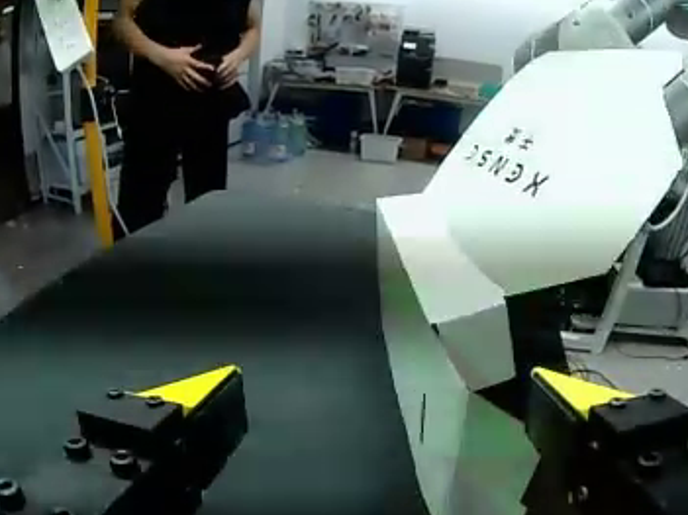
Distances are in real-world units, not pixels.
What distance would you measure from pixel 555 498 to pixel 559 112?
0.30 m

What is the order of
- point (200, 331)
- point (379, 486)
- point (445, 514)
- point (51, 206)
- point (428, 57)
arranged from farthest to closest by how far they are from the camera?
1. point (428, 57)
2. point (51, 206)
3. point (200, 331)
4. point (379, 486)
5. point (445, 514)

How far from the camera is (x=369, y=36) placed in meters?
4.42

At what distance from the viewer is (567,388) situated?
94 millimetres

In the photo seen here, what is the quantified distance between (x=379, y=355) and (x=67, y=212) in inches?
120.25

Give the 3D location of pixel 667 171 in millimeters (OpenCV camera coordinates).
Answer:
(140, -36, 137)

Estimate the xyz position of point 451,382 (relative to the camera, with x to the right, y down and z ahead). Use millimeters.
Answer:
(47, 57, 176)

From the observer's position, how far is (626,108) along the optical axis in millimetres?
173

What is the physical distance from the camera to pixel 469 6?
391.8cm

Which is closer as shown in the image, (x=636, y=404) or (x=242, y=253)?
(x=636, y=404)

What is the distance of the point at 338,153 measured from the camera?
438.2 centimetres

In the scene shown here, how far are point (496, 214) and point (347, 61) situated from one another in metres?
4.94

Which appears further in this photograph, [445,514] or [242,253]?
[242,253]

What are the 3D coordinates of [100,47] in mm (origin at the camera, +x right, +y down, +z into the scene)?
(-1908, -1530, 2466)

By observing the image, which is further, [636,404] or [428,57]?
[428,57]

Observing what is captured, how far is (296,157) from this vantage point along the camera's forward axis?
13.310 ft

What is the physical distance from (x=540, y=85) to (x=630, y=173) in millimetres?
146

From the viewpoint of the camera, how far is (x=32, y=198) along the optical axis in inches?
106.11

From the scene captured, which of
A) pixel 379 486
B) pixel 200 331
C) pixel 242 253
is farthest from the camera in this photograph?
pixel 242 253

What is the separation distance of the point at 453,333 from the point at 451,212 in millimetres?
115

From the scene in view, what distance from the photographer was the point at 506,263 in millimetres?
203

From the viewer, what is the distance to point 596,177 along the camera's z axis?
175 millimetres

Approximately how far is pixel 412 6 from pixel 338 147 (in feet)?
6.27
